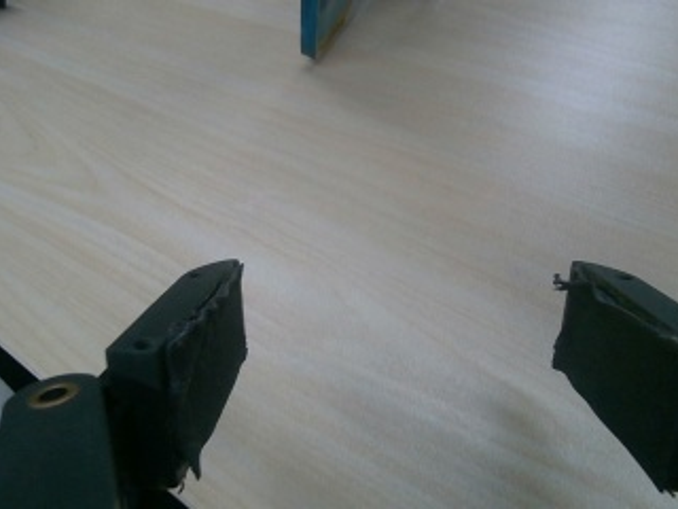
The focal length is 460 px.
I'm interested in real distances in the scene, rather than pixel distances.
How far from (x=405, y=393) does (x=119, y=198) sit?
14.0cm

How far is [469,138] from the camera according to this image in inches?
7.15

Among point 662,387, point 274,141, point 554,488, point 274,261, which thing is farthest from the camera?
point 274,141

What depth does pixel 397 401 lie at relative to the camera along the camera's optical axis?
12.9cm

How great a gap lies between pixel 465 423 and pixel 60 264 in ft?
0.500

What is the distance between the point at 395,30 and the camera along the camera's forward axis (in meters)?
0.231

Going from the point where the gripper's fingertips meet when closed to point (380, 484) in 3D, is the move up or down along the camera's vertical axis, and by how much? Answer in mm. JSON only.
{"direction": "down", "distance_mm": 51}

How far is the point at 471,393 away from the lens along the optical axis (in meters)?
0.128

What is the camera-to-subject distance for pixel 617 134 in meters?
0.174

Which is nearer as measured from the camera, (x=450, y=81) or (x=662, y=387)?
(x=662, y=387)

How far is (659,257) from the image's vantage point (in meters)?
0.143

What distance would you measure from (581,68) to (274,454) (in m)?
0.199

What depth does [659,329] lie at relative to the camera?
0.069 metres

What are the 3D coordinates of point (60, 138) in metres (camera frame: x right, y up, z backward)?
(-0.130, 0.054, -0.220)

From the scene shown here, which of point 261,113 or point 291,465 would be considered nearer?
point 291,465

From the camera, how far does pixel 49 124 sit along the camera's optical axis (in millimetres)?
227

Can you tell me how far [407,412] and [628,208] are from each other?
0.104 metres

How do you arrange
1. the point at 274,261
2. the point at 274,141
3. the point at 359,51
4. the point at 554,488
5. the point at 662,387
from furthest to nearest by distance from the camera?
the point at 359,51 → the point at 274,141 → the point at 274,261 → the point at 554,488 → the point at 662,387

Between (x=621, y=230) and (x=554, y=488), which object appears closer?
(x=554, y=488)

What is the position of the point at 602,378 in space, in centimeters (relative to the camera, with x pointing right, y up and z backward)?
(4.8, -2.2, -8.1)

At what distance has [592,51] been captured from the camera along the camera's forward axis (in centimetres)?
20.4

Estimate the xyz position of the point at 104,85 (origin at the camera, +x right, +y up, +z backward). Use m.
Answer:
(-0.120, 0.087, -0.241)

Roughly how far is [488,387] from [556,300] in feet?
0.119

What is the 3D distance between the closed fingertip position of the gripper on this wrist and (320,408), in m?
0.044

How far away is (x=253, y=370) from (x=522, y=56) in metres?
0.181

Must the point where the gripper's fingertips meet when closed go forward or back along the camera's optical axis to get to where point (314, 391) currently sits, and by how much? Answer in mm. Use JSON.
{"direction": "forward", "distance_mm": 22}

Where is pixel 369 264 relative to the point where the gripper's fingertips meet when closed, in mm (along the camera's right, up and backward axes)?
(-3, 5, -44)
